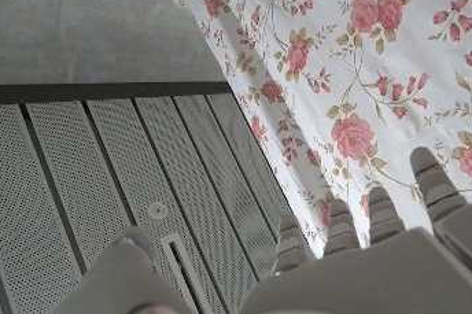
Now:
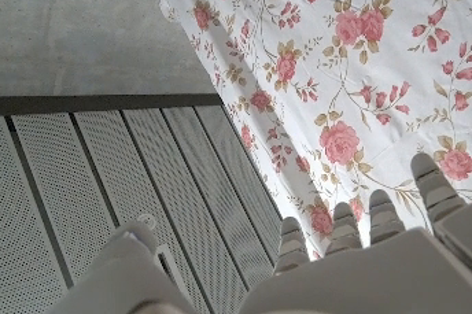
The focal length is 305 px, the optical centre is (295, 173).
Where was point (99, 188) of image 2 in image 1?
[111, 176]
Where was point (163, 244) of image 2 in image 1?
[176, 235]
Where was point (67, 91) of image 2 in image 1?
[80, 79]
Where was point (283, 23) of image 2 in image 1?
[295, 10]
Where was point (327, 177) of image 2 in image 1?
[338, 172]
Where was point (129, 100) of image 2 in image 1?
[141, 88]
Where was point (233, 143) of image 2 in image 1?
[246, 134]
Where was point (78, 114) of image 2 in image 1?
[91, 102]
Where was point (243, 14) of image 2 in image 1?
[254, 0]
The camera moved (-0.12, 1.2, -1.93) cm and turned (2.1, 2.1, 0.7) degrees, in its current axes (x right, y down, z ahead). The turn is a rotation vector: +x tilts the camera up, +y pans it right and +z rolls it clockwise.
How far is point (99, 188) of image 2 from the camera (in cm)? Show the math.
Same point in image 1: (111, 176)
Lens distortion: small
Without the rotation = (111, 176) rotated by (-2.1, -2.1, -0.7) degrees = (95, 190)
Disparity in x = 95 - 99 = -4 px, too small to triangulate
Estimated depth ≈ 121.8 cm
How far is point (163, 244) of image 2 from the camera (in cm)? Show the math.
Same point in image 1: (176, 235)
Lens distortion: small, but non-square pixels can throw off triangulation
Estimated depth ≈ 126.7 cm
